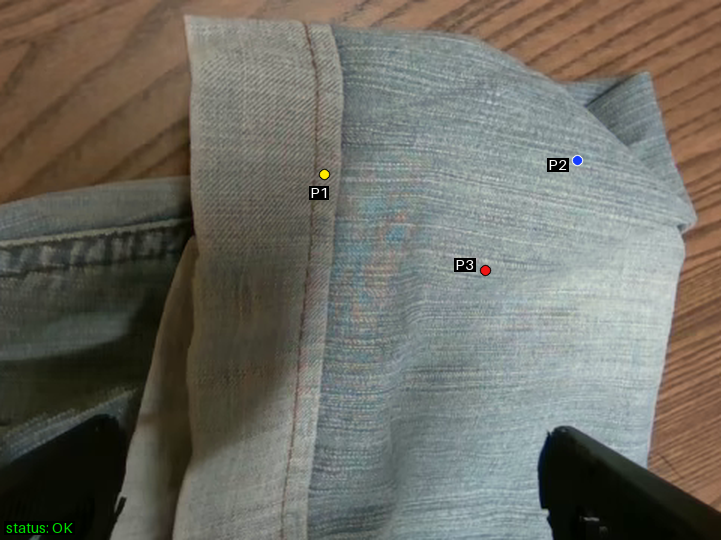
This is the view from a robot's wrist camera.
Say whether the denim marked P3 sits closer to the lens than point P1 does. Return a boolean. False
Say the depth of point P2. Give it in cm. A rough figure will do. 14
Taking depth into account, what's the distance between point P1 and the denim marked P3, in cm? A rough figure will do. 6
